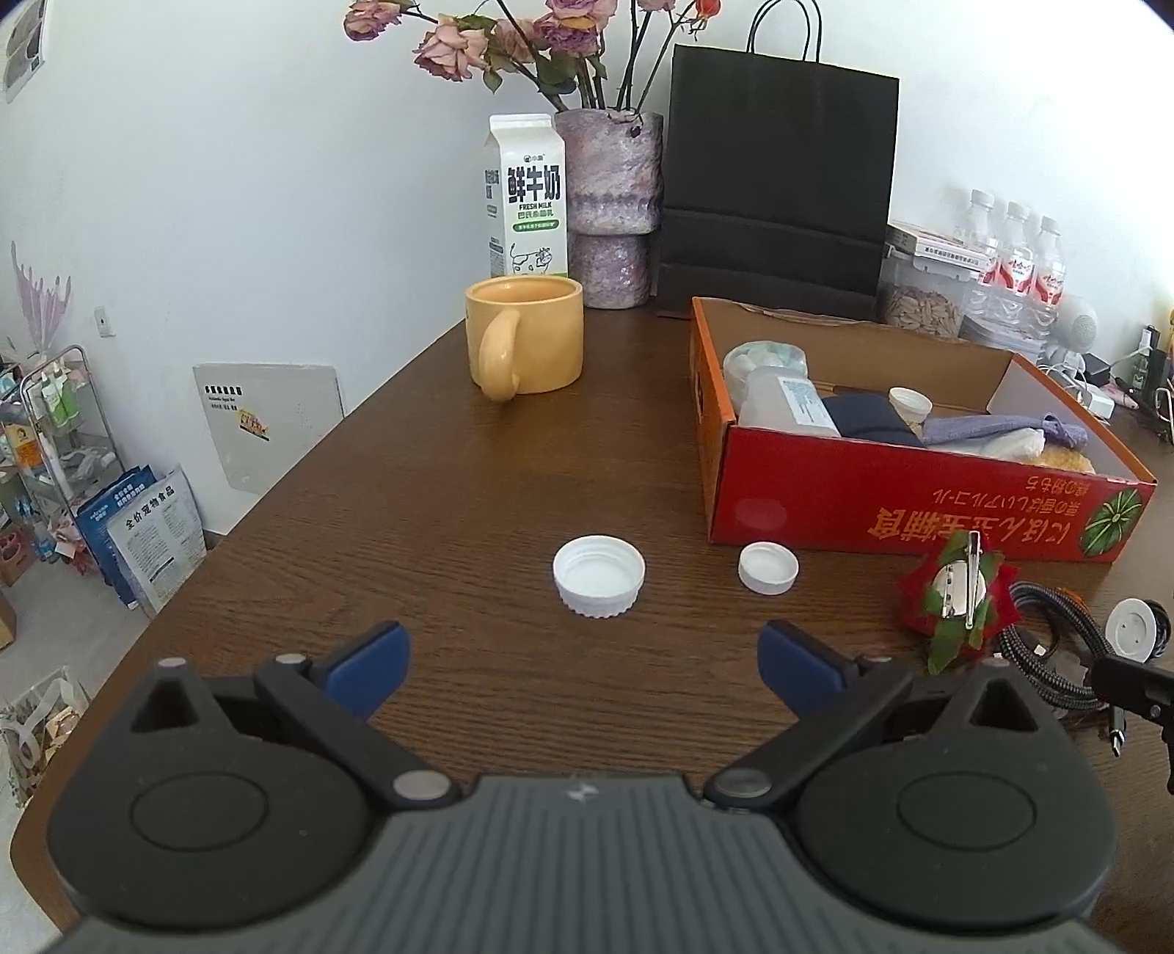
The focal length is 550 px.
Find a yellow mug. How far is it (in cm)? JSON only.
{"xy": [525, 335], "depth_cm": 39.9}
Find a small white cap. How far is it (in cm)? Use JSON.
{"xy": [767, 567], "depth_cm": 25.6}
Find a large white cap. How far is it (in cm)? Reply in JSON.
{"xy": [599, 575], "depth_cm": 24.4}
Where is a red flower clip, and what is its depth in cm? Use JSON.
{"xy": [958, 595], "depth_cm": 20.4}
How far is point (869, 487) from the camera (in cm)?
24.7
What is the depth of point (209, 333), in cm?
91.3
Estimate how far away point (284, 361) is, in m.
0.91
